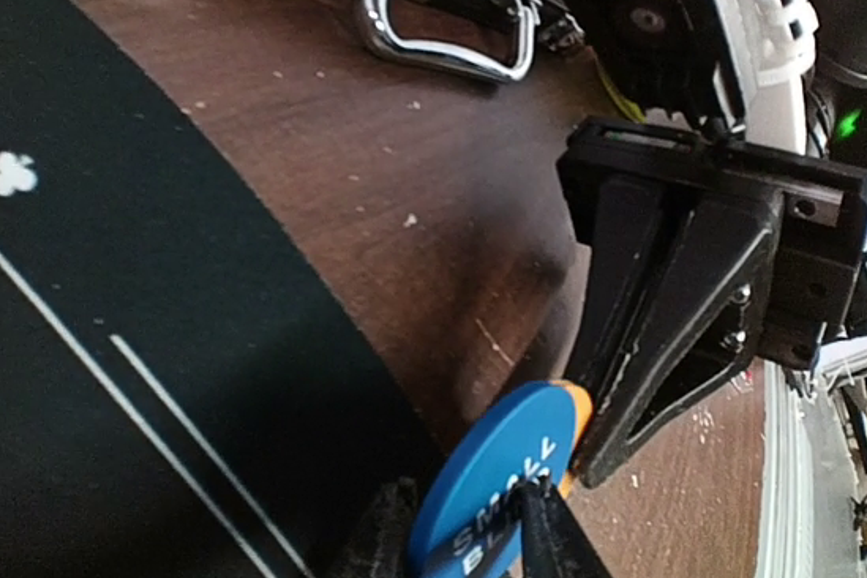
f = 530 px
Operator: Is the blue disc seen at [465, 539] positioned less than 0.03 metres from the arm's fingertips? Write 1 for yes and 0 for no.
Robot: 1
